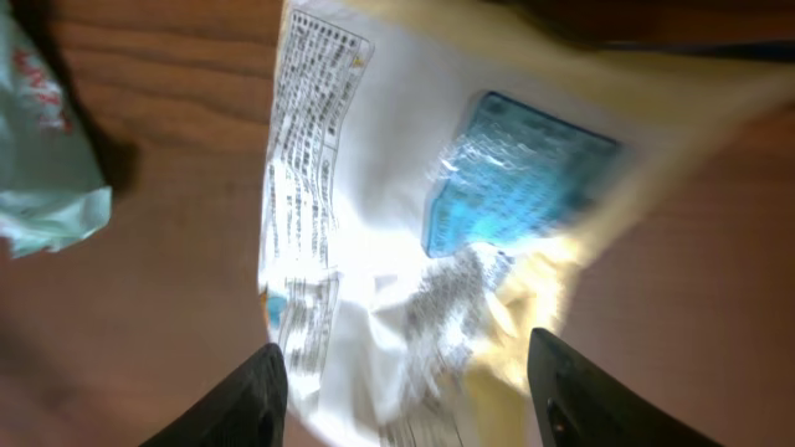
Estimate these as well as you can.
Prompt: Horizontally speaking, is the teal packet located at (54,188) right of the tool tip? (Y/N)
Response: N

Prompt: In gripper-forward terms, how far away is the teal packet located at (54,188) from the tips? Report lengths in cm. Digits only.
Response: 8.5

